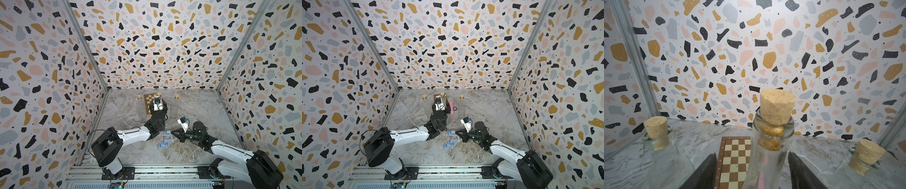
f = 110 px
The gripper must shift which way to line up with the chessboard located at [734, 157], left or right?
left
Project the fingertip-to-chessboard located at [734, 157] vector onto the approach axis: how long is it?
7.1 inches
